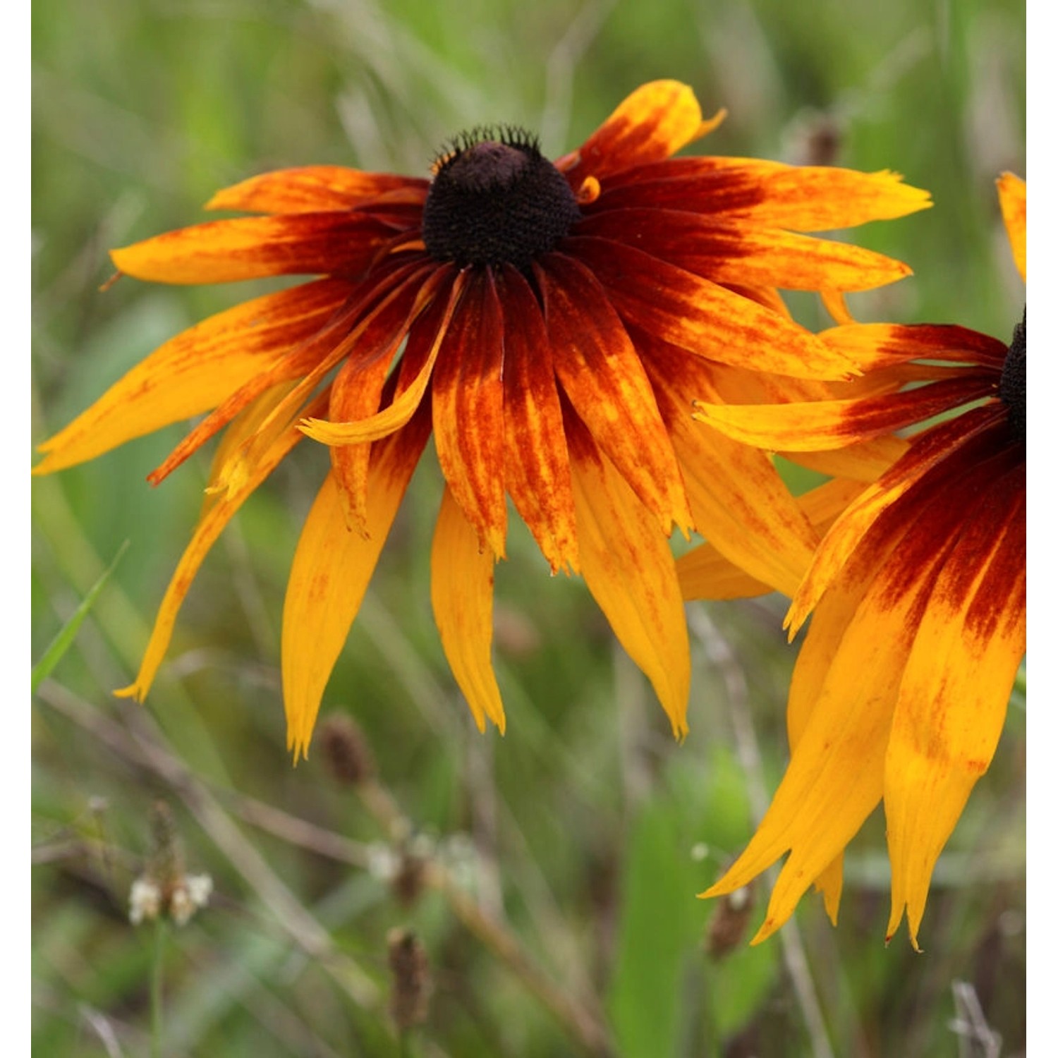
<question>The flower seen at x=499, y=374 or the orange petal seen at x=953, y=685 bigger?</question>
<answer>the flower</answer>
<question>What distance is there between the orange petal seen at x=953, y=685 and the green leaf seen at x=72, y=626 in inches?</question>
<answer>4.1 in</answer>
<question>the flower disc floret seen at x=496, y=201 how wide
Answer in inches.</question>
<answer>0.7 in</answer>
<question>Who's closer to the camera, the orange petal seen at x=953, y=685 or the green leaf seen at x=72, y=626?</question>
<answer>the orange petal</answer>
